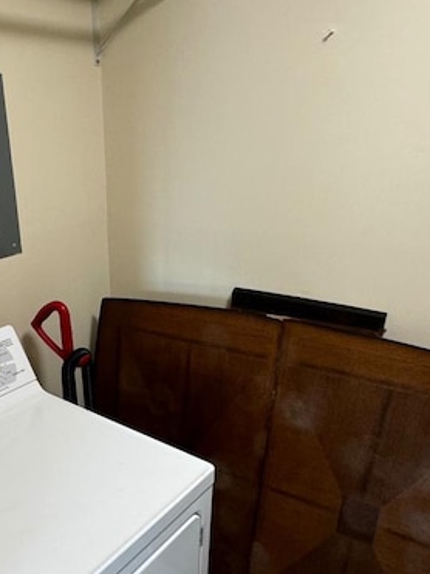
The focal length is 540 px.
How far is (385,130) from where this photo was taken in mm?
1523

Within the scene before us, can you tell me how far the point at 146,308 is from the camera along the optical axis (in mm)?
1795

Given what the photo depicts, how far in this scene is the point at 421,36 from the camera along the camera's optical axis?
1453mm

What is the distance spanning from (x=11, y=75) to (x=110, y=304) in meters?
0.74

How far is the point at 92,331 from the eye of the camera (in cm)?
201

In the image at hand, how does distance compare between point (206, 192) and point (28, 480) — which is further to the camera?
point (206, 192)

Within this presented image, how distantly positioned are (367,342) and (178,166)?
815mm

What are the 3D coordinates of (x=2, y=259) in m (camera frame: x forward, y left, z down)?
(1.59, 0.65, -0.07)

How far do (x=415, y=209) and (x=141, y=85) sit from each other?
3.03ft

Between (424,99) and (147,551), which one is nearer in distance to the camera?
(147,551)

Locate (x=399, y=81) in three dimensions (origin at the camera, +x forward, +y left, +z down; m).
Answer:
(1.49, -0.44, -0.48)

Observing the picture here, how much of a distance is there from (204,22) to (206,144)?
0.32 metres

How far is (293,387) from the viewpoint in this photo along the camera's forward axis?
1567 mm

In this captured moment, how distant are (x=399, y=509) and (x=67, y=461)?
908 mm

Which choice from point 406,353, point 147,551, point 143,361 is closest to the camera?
point 147,551

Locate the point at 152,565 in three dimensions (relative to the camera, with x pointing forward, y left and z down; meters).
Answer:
(0.92, 0.12, 0.52)

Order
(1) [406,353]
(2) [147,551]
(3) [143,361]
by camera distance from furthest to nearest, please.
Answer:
1. (3) [143,361]
2. (1) [406,353]
3. (2) [147,551]

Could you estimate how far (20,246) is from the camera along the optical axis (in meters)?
1.65

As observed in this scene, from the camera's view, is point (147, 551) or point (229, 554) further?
point (229, 554)

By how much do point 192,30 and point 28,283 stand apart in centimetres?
90

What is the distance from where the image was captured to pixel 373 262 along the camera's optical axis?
1602mm

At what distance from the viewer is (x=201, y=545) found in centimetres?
109

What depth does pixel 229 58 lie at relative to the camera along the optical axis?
168 cm
